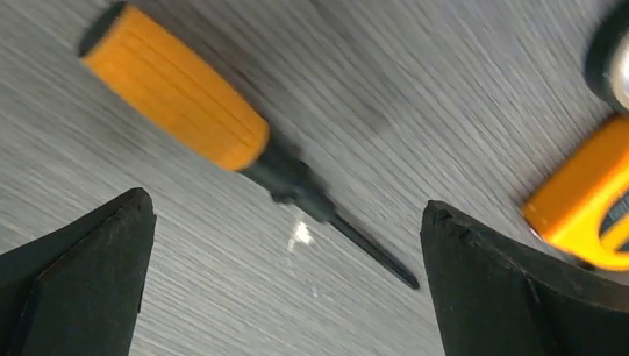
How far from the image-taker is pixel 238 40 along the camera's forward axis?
0.469 ft

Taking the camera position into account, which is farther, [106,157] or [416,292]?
[416,292]

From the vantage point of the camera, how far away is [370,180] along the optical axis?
0.181m

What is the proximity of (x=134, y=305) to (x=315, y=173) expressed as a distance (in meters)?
0.073

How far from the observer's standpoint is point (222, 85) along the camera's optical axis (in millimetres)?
137

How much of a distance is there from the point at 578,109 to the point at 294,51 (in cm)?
10.4

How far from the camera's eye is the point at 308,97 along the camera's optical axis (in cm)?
15.7

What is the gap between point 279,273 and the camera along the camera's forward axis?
0.656 feet

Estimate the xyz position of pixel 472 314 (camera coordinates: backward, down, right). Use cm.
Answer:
(-11.2, 2.9, 3.4)

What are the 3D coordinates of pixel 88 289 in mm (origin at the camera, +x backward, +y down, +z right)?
(-104, 23, -47)

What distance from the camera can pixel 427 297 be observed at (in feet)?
0.729

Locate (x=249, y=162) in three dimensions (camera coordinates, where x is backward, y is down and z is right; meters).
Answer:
(-0.147, -0.005, -0.019)

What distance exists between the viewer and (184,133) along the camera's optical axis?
0.136m

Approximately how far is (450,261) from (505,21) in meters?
0.078

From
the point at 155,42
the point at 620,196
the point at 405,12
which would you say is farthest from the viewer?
the point at 620,196

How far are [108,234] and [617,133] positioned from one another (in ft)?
0.551

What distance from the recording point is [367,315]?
0.223m

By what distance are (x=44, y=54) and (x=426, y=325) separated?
189 millimetres

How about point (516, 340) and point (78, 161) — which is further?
point (78, 161)

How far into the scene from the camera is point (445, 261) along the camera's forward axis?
0.425 feet

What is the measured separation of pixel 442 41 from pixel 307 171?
5.9cm

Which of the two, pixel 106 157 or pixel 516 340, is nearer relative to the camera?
pixel 516 340

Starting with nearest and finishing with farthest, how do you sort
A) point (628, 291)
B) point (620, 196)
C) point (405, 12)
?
point (628, 291) → point (405, 12) → point (620, 196)
